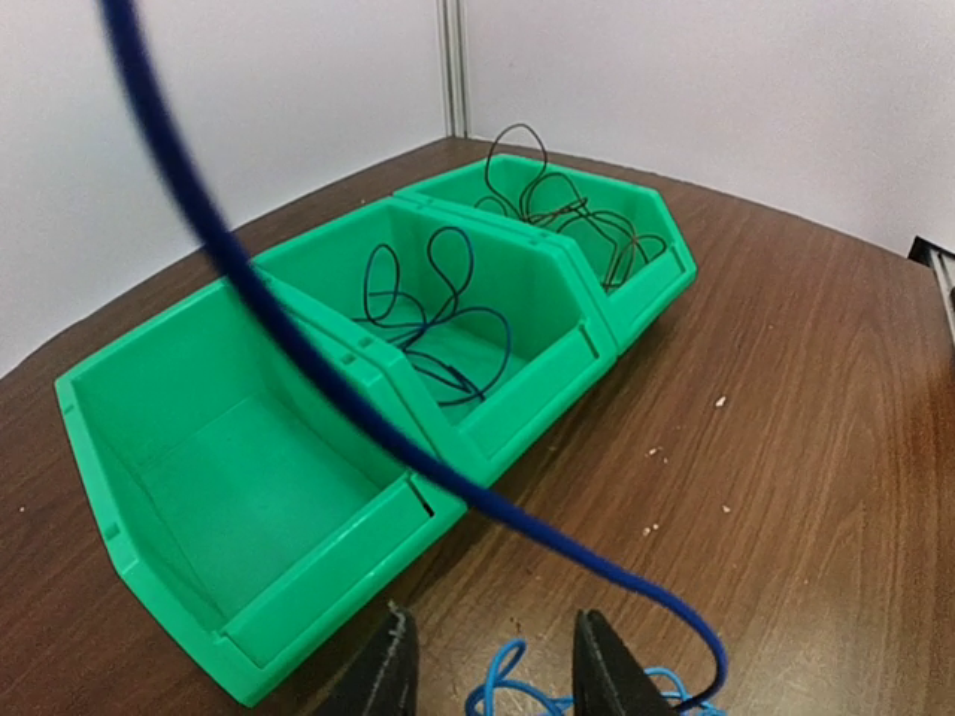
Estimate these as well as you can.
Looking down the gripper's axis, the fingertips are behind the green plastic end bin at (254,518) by 111 mm.
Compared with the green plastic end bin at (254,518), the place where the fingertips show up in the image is lower.
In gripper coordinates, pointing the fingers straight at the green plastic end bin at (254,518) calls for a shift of 119 mm left and 72 mm down.
